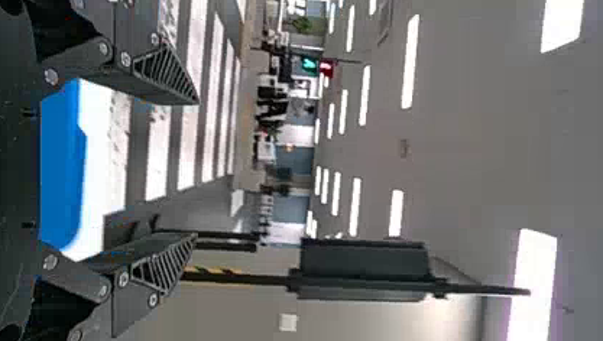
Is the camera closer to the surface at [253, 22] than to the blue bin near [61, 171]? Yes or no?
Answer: No.
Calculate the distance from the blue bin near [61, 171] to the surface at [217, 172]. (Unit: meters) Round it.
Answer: 4.63 meters.
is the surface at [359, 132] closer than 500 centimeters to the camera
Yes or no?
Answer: No.
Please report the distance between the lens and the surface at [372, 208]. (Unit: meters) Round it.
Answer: 5.41 meters.
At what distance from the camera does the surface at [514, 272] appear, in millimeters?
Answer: 2149 millimeters.
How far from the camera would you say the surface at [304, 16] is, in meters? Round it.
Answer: 10.23 meters.
